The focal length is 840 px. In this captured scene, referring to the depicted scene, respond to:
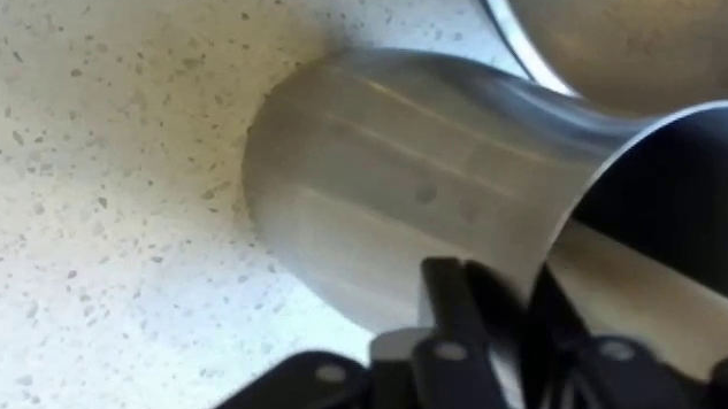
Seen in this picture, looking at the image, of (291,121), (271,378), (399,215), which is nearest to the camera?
(271,378)

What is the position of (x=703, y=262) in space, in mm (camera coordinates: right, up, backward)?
(88, -15, -222)

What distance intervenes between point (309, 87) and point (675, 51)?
149mm

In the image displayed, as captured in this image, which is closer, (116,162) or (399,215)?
(399,215)

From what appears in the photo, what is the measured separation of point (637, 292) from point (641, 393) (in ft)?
0.234

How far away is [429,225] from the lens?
18.3cm

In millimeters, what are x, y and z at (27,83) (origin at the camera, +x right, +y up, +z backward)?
(-100, 36, -246)

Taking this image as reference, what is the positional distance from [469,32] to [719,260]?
0.426 feet

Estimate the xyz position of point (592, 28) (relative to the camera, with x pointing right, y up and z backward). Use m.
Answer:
(0.085, 0.065, -0.319)

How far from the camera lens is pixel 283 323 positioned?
30.3 centimetres

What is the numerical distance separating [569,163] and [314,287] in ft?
0.346

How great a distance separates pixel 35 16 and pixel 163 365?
121 mm

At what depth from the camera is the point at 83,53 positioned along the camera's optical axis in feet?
0.826

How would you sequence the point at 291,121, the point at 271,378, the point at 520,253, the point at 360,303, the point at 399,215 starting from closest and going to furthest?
the point at 271,378 < the point at 520,253 < the point at 399,215 < the point at 360,303 < the point at 291,121

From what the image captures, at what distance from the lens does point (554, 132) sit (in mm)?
176

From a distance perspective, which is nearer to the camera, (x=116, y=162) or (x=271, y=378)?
(x=271, y=378)

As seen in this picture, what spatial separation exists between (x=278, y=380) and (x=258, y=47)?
0.177 m

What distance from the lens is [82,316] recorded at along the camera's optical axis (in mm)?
270

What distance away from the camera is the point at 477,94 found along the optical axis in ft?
0.662

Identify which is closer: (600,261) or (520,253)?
(520,253)

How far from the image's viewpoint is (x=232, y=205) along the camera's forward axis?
28.4 centimetres

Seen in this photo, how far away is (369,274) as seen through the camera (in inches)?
8.08

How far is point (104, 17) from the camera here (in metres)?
0.252
